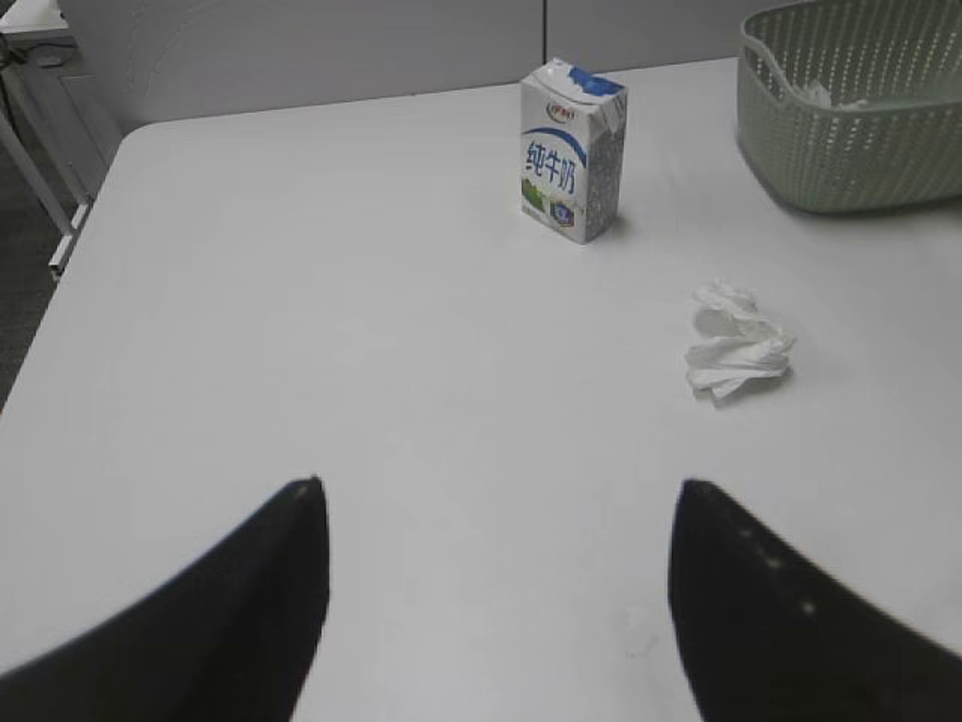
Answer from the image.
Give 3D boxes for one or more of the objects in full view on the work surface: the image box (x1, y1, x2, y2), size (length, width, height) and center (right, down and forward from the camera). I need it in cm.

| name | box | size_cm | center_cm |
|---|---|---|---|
| crumpled white tissue | [685, 280, 795, 400] | [6.2, 5.6, 2.6] | [13.7, -1.1, 42.3] |

